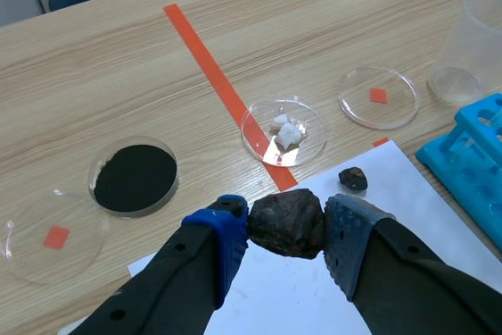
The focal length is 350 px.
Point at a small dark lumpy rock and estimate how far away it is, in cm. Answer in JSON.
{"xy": [285, 221], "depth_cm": 13.5}
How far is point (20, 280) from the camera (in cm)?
30.5
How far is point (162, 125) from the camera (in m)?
0.382
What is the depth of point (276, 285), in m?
0.304
